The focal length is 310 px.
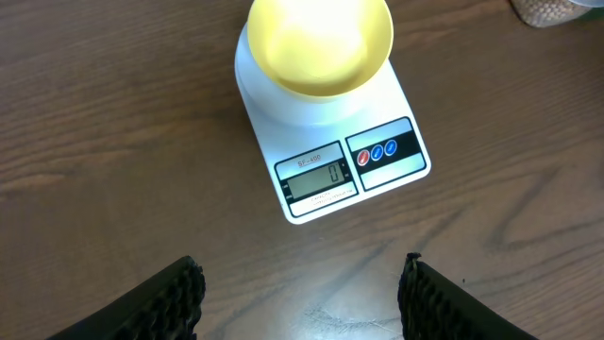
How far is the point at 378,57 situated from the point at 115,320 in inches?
10.00

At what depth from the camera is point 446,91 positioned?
32.9 centimetres

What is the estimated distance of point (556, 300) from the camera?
11.61 inches

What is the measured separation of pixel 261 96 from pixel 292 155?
0.061 m

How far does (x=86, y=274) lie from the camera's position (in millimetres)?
292

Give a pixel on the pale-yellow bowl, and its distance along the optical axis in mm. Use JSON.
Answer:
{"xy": [319, 42], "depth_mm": 286}

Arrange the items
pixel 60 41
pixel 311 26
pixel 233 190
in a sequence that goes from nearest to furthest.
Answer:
pixel 311 26 < pixel 233 190 < pixel 60 41

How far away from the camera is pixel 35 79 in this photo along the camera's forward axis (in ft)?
1.063

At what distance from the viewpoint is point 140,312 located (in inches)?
2.61

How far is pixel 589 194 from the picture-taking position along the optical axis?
1.027ft

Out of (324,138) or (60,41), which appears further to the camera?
(60,41)

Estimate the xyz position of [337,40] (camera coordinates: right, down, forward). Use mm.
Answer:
(31, -122, 287)

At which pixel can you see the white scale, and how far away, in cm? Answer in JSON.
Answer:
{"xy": [283, 109], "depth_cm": 26.8}

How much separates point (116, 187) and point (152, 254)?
0.077 m

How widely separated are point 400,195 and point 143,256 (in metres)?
0.260

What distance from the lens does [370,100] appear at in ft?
0.987

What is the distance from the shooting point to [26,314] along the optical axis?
285 mm

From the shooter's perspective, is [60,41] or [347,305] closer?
[347,305]

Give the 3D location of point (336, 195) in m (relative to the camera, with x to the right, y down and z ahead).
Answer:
(0.030, 0.024, 0.293)
